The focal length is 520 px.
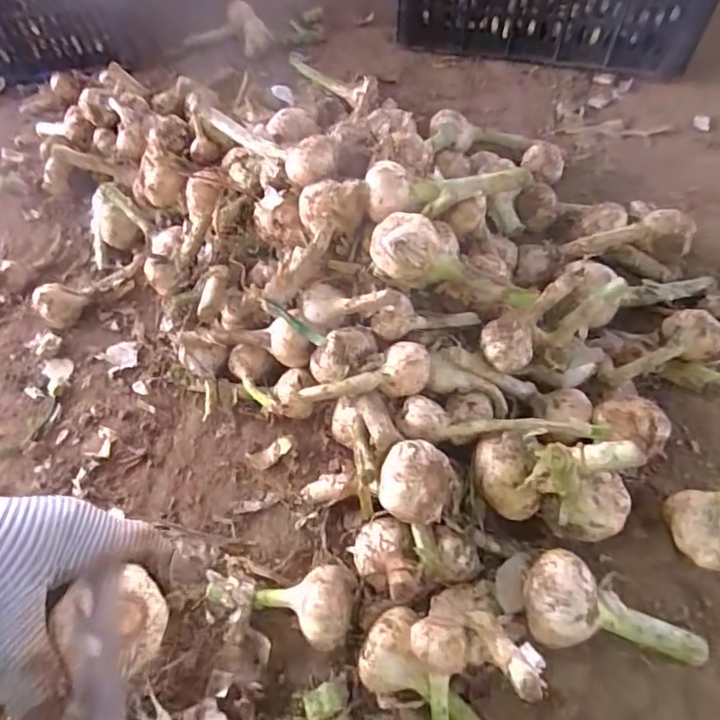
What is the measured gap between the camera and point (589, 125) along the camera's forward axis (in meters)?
0.709

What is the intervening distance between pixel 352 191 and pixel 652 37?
56.4 centimetres

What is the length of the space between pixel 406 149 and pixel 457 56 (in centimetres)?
45.7

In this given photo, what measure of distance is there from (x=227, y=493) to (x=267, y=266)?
0.218m

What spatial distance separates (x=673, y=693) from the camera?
36.7 centimetres

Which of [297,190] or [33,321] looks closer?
[297,190]

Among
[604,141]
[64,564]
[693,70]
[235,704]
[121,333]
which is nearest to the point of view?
[64,564]

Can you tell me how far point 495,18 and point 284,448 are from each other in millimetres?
706

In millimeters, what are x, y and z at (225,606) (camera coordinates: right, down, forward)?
(-103, 185, 396)

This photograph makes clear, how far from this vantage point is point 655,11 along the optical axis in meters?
0.709

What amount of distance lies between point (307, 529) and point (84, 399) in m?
0.254

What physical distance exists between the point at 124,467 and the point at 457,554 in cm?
29.1

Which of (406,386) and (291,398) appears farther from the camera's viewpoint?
(291,398)

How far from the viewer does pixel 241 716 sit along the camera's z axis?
0.361 metres

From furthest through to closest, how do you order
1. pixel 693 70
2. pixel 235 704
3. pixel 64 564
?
pixel 693 70 → pixel 235 704 → pixel 64 564

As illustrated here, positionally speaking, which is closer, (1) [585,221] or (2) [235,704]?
(2) [235,704]

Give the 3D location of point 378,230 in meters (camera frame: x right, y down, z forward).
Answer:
(0.013, -0.104, 0.407)

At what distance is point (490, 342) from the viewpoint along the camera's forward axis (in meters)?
0.413

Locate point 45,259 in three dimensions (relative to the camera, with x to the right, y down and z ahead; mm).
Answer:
(-371, -119, 583)

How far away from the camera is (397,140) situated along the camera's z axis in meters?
0.463

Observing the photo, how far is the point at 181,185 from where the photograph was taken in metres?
0.543

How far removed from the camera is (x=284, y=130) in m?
0.483

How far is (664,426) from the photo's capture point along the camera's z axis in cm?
40.7
